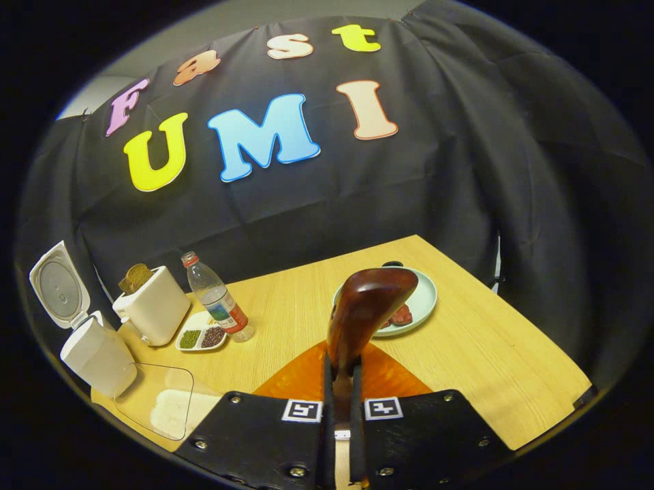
Determine whether the pale green plate at x=421, y=301 is positioned farther from the camera than the dark wooden spoon at x=369, y=307. -> yes
How far from the camera would you say pixel x=370, y=396 is? Reply in plain English. -> Somewhere near 73 millimeters.
Camera-to-pixel x=202, y=371 range? Reply in plain English. -> It's roughly 308 millimeters from the lens.
How much farther from the camera is pixel x=407, y=94 than pixel x=494, y=324? Reply in plain English. -> Depth difference is 346 millimeters.
What's the distance to pixel x=180, y=312 from the camera position? Reply in plain English. -> It's 502 millimeters away.
Next, the distance between the dark wooden spoon at x=369, y=307 and the pale green plate at x=421, y=301. Reply in plain English. -> Estimated: 311 millimeters.
